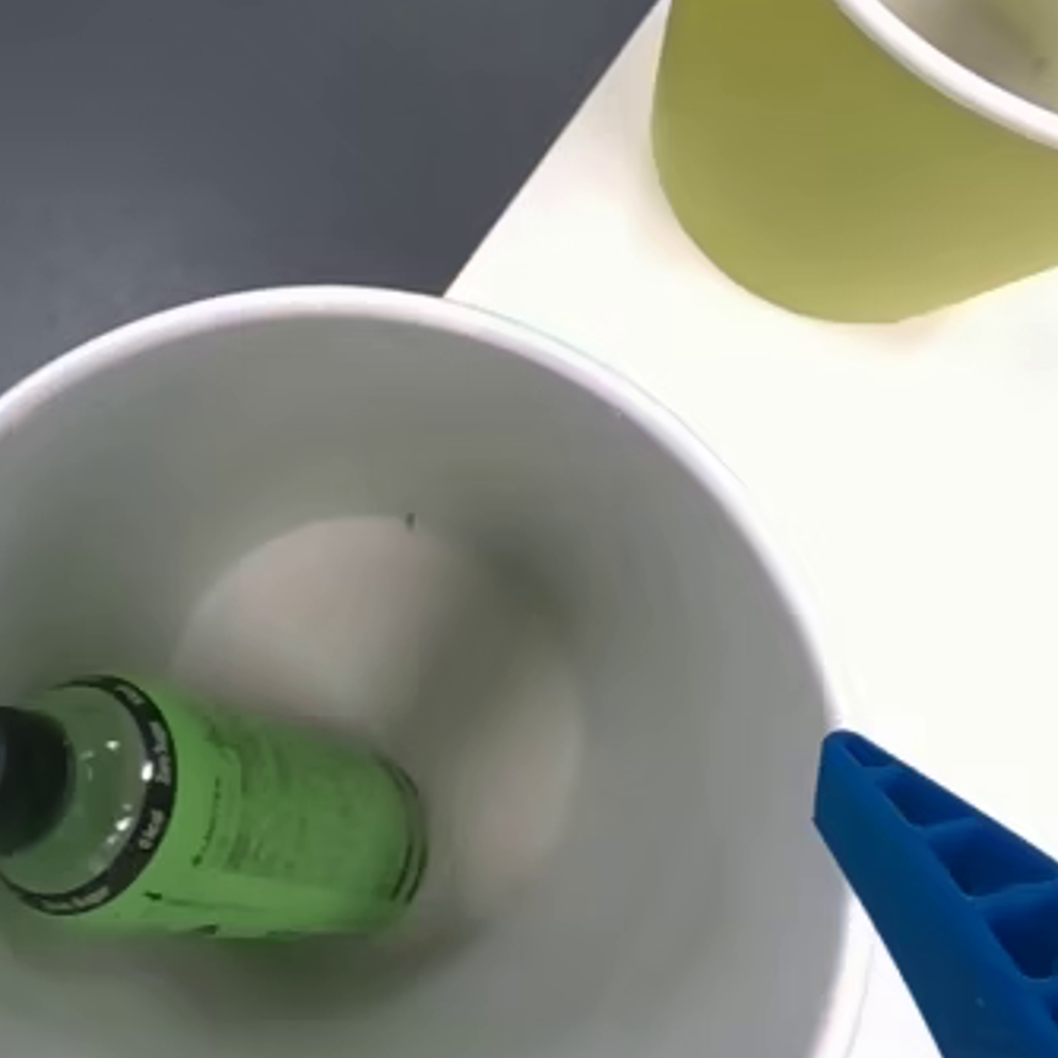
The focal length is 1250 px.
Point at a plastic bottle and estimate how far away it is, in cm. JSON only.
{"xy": [191, 809], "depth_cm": 26.6}
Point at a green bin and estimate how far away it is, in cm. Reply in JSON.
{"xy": [860, 163], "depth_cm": 31.7}
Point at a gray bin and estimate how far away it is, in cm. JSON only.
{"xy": [593, 666], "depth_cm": 41.0}
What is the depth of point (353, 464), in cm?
37.5
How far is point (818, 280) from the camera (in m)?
0.425
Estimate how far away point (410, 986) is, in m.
0.390
